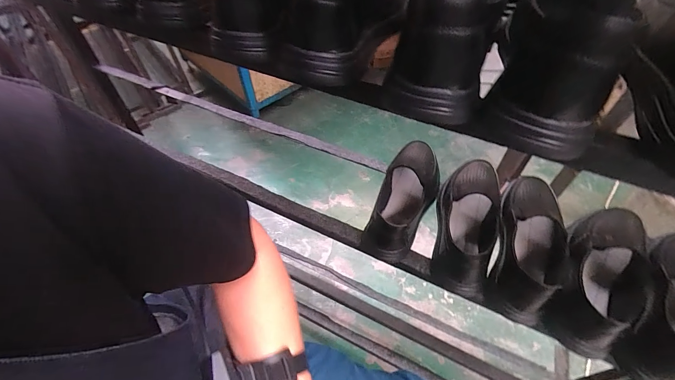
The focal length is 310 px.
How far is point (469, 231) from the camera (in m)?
0.490
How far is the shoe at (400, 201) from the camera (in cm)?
55.5
